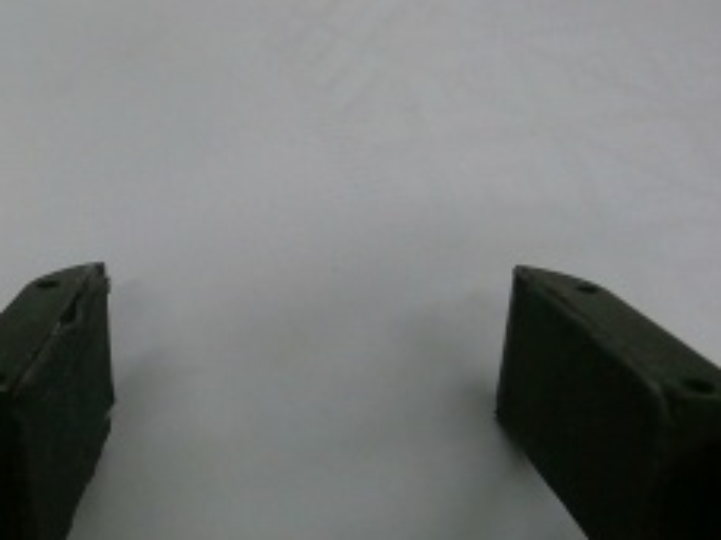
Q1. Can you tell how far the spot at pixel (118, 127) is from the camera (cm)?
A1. roughly 13.3 centimeters

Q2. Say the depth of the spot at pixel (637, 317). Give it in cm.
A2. roughly 8.2 centimeters

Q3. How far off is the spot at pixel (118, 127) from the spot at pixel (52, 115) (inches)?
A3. roughly 0.6 inches

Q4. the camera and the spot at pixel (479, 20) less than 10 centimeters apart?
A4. no

